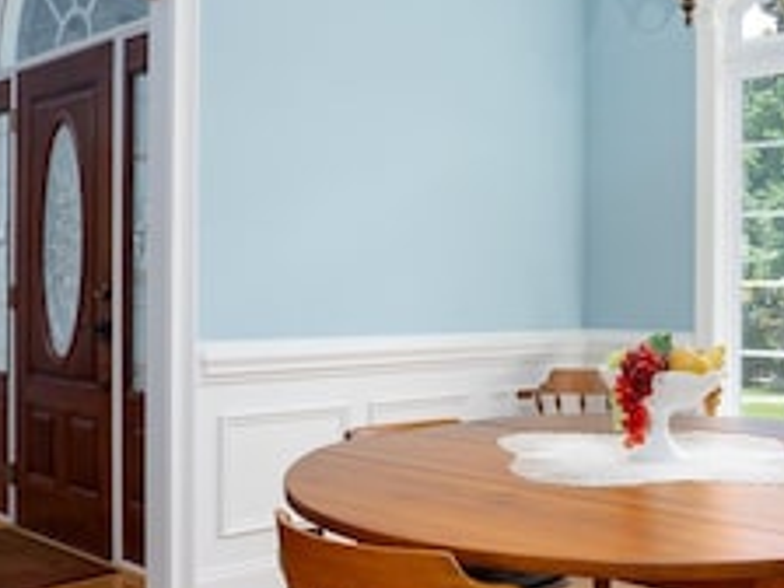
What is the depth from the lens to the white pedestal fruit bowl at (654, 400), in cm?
234.8
